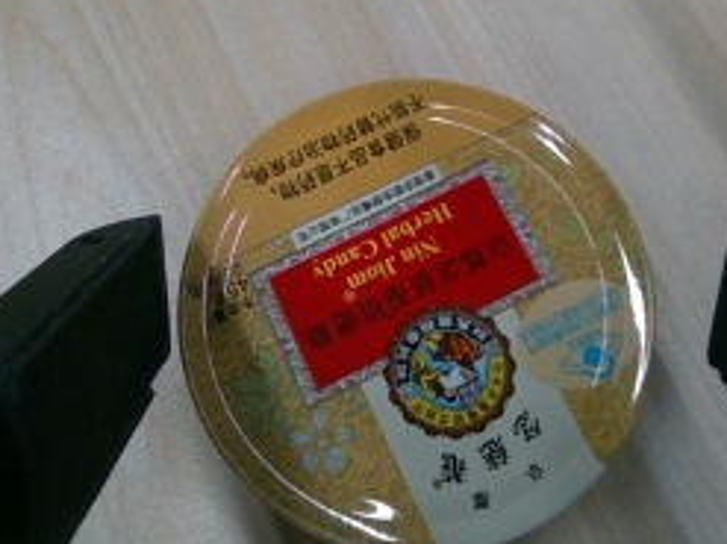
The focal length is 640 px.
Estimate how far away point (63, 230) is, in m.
0.123
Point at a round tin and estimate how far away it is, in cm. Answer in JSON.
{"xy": [416, 307], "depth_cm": 9.4}
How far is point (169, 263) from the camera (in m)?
0.120
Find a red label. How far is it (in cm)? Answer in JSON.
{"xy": [440, 257], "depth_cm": 9.6}
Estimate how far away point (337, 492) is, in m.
0.088
